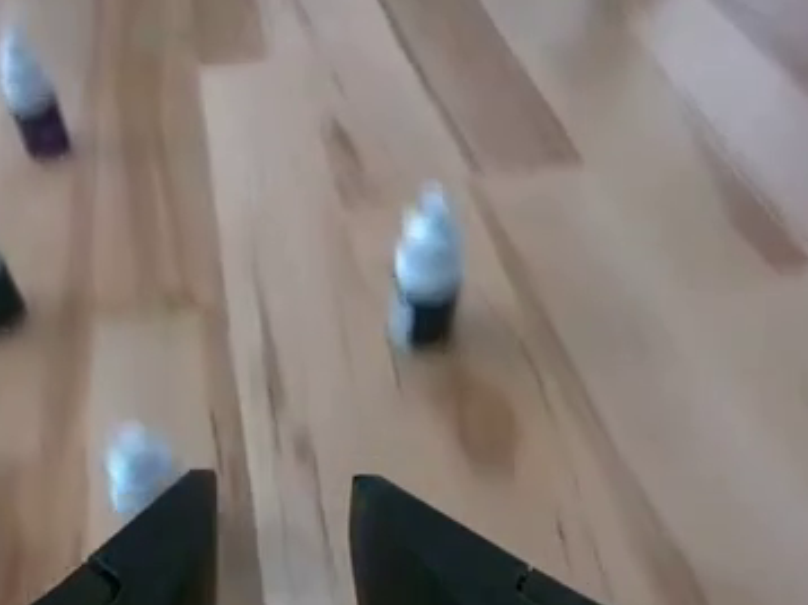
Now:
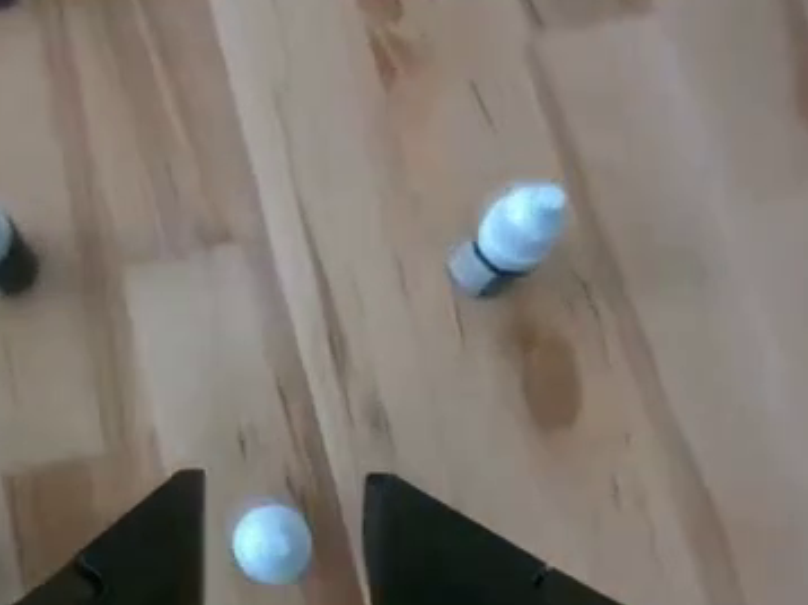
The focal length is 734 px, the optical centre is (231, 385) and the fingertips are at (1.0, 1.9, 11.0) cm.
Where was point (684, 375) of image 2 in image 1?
[635, 433]
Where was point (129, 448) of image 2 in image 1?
[62, 458]
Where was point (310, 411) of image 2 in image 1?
[238, 440]
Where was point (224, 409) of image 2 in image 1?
[157, 433]
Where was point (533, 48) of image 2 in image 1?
[476, 186]
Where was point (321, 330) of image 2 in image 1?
[261, 378]
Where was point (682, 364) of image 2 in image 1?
[632, 423]
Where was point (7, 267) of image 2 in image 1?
out of view
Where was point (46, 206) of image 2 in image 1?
[45, 279]
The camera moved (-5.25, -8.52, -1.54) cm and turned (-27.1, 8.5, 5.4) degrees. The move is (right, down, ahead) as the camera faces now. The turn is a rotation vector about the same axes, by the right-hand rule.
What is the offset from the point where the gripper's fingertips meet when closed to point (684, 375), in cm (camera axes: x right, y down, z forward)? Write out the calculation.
Match in image 1: (635, 433)
Lens distortion: small
With the camera's turn undone = (635, 433) rotated by (27.1, -8.5, -5.4) degrees = (518, 41)
Parallax in y = 41 - 375 = -334 px
Pixels from centre = 41 - 385 = -344 px
Depth = (focal length · move down - pixels from centre · move ahead) / parallax = (734 · (-8.52) - (-344) · (-1.54)) / (-334) = (-6253.68 - 529.76) / (-334) = -6783.44 / (-334) = 20.3 cm
Right of the camera ≈ 12.7 cm
Down from the camera ≈ -0.3 cm
Offset = (right, down, depth) - fingertips = (12.7, -0.3, 20.3) - (1.0, 1.9, 11.0) = (11.7, -2.2, 9.3) cm
Between the fingers? no
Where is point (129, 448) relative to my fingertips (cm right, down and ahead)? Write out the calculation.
Match in image 1: (62, 458)
Lens distortion: small
With the camera's turn undone = (62, 458) rotated by (27.1, -8.5, -5.4) degrees = (-84, 116)
Parallax in y = 116 - 448 = -332 px
Pixels from centre = 116 - 385 = -269 px
Depth = (focal length · move down - pixels from centre · move ahead) / parallax = (734 · (-8.52) - (-269) · (-1.54)) / (-332) = (-6253.68 - 414.26) / (-332) = -6667.94 / (-332) = 20.1 cm
Right of the camera = (x - centre x) · depth / focal length = (129 - 231) · 20.1 / 734 = -2.8 cm
Down from the camera = (y - centre y) · depth / focal length = (448 - 385) · 20.1 / 734 = 1.7 cm
Offset = (right, down, depth) - fingertips = (-2.8, 1.7, 20.1) - (1.0, 1.9, 11.0) = (-3.8, -0.2, 9.1) cm
Between the fingers? no
